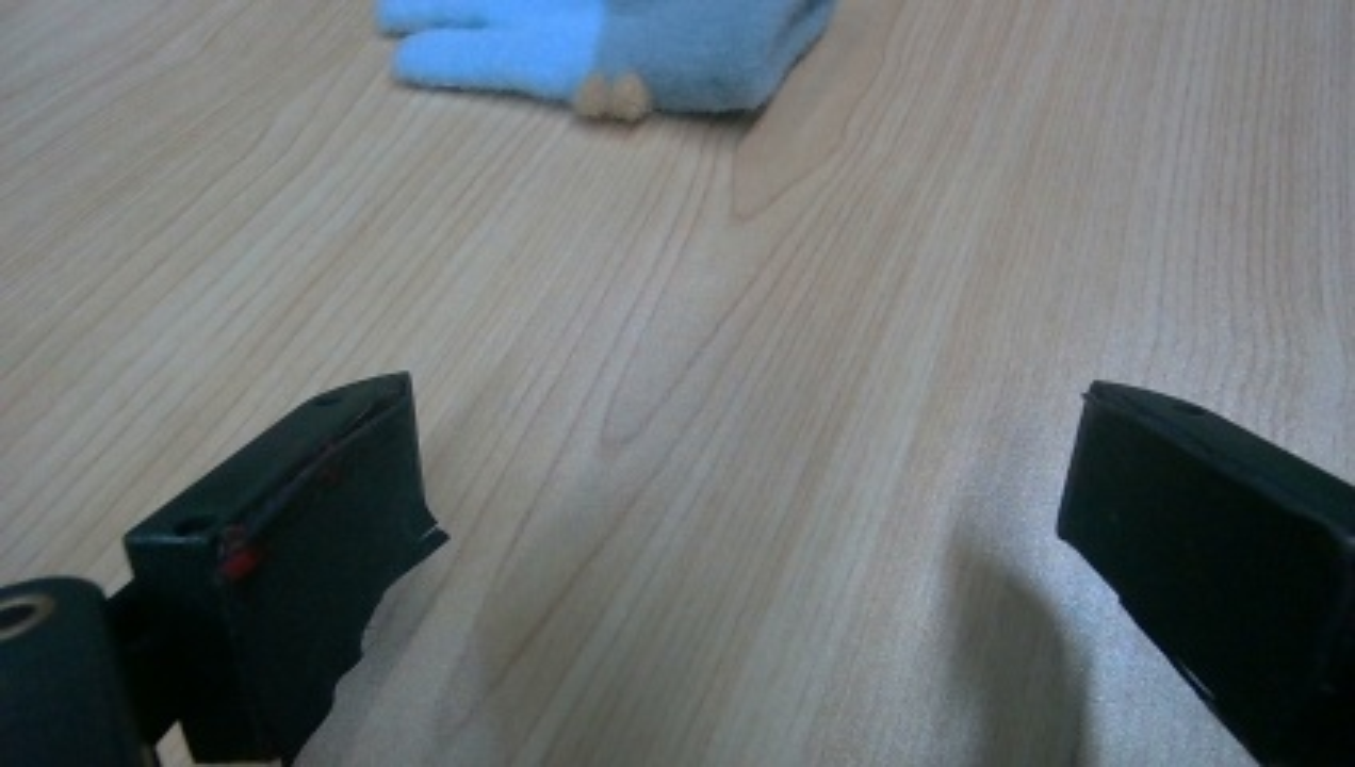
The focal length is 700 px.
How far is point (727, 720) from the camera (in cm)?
9.7
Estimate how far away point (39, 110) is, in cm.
19.7
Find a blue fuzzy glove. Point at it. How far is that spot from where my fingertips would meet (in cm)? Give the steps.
Where the fingertips would meet: pixel (736, 430), depth ≈ 11.4 cm
Blue fuzzy glove: pixel (627, 55), depth ≈ 16.3 cm
Ahead = object depth - fingertip depth = 16.3 - 11.4 = 4.9 cm
Right of the fingertips ≈ -2.1 cm
Down from the fingertips ≈ -8.5 cm
Straight-line distance = √(ahead² + right² + down²) = √(4.9² + (-2.1)² + (-8.5)²) = 10.0 cm
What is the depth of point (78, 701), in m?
0.048
